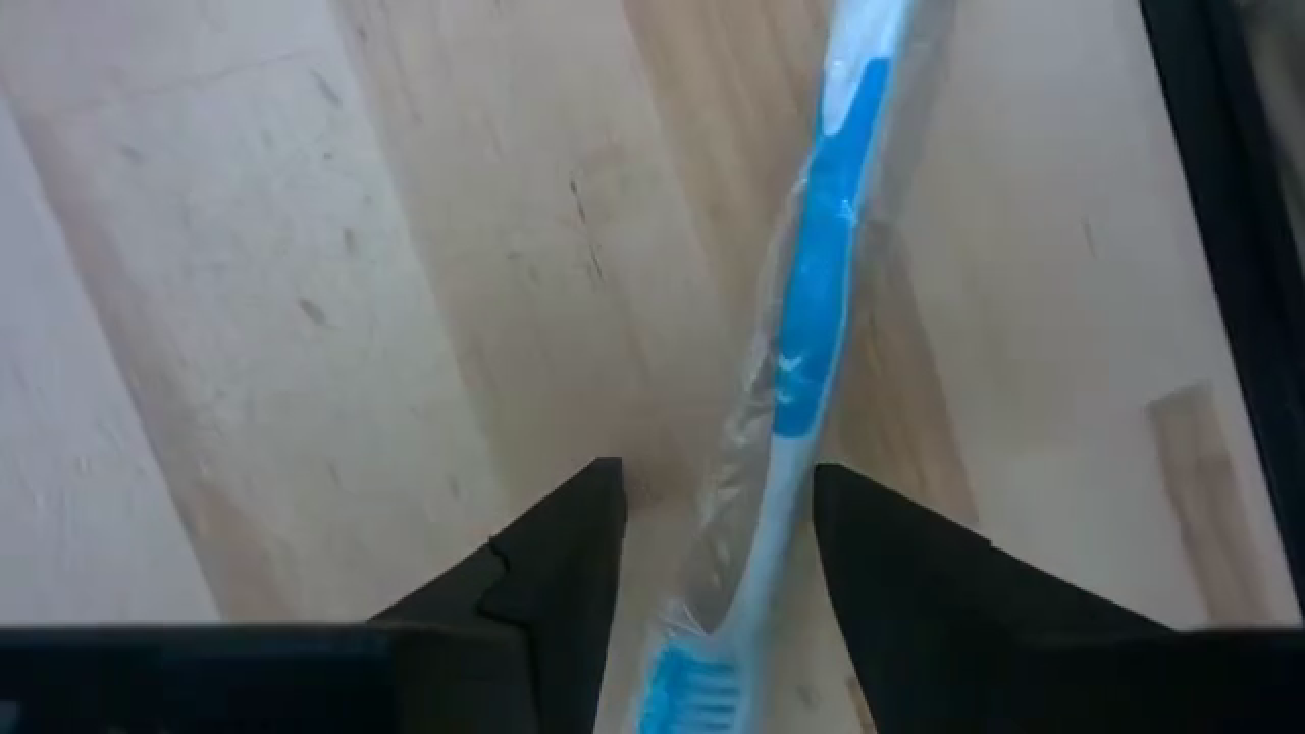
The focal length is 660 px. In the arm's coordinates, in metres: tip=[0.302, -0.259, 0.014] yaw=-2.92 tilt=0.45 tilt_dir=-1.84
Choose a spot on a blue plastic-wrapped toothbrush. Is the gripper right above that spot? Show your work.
Blue plastic-wrapped toothbrush: at (806, 349)
Where the gripper would land: (715, 485)
Gap right in the picture ≈ 0.014 m
Gap up in the picture ≈ 0.022 m
Picture right, in the arm's axes = (cos(yaw), sin(yaw)) = (cos(-2.92), sin(-2.92)) = (-0.976, -0.220)
Picture up, in the arm's axes = (-sin(yaw), cos(yaw)) = (0.220, -0.976)
Move = gap right * picture right + gap up * picture up = 0.014 * (-0.976, -0.220) + 0.022 * (0.220, -0.976) = (-0.009, -0.025) m
Goal = tip + move = (0.302, -0.259) + (-0.009, -0.025) = (0.293, -0.284) m
Distance to move = sqrt((-0.009)^2 + (-0.025)^2) = 0.027 m
Lined up (within 0.02 m)? 0.027 >= 0.02, so no
